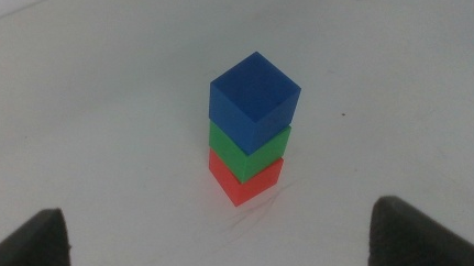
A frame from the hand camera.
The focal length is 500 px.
Q1. How much farther forward along the tool axis is the blue cube @ [255, 93] than the fingertips?
A1. Around 24.8 centimeters to go.

Q2. Is the tool tip left of the green cube @ [245, 165]? (Y/N)
A2. Y

Q3. What is the projected distance from the fingertips to the green cube @ [245, 165] along the approach direction?
A3. 26.9 centimeters or so.

